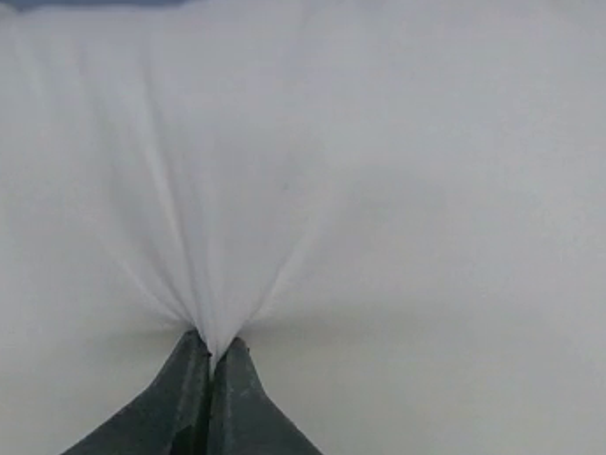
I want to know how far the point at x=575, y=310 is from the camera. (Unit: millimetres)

Roughly 186 millimeters

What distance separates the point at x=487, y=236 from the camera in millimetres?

Roughly 185 millimeters

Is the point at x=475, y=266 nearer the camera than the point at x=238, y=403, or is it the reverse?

The point at x=238, y=403

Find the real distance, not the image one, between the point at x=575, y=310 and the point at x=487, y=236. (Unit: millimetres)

Roughly 30 millimeters

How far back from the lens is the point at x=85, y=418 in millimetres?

Roughly 176 millimeters

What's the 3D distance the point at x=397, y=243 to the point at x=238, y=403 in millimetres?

Roughly 89 millimeters

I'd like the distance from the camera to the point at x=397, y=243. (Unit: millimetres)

Roughly 180 millimeters

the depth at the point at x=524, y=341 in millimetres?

Roughly 183 millimeters

